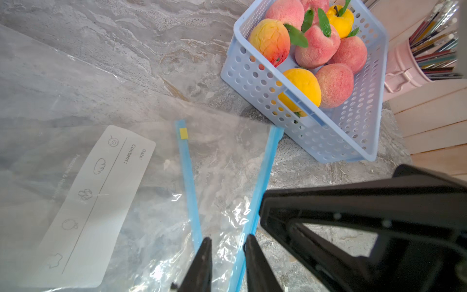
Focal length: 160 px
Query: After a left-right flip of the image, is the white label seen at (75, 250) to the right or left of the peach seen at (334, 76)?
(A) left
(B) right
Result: (B) right
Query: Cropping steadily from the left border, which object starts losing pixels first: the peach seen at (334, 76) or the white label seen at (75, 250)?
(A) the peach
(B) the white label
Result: (B) the white label
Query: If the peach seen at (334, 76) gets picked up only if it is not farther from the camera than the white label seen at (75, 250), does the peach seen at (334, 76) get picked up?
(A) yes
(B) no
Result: (B) no
